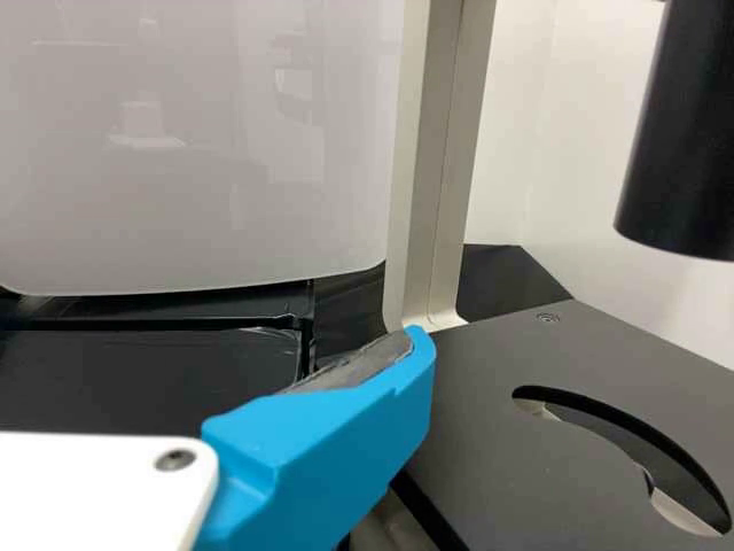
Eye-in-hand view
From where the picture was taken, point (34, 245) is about 359 mm away.
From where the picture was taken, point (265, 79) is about 339 mm away.
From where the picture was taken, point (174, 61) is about 323 mm away.
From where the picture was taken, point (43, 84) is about 315 mm away.
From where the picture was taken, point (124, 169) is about 346 mm away.
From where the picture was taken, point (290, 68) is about 338 mm away.
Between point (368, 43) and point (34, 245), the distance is 266 mm.
